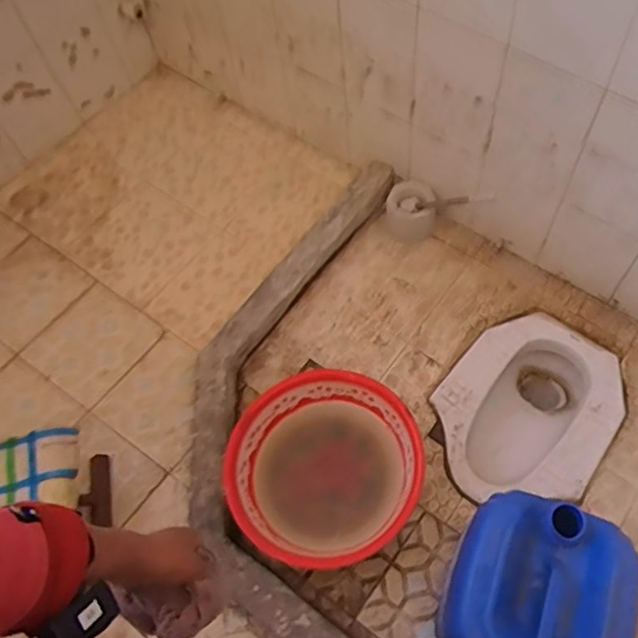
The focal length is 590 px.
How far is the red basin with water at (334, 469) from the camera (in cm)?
119.9
